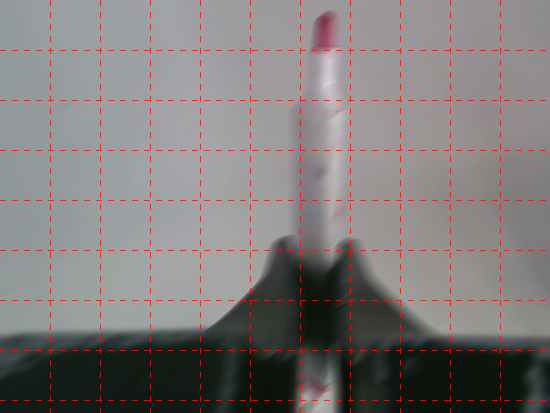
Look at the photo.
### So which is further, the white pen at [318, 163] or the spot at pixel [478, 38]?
The spot at pixel [478, 38].

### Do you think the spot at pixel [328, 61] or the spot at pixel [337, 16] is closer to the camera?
The spot at pixel [328, 61].

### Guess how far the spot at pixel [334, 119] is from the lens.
9.8cm.

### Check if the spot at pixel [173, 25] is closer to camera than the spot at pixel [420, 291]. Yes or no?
No.

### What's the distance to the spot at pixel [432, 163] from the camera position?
44.0cm.

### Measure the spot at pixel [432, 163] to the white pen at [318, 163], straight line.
37.2cm.

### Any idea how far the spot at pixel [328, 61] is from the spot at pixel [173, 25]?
41.1cm.

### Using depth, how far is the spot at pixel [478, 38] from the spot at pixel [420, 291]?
32.5cm.

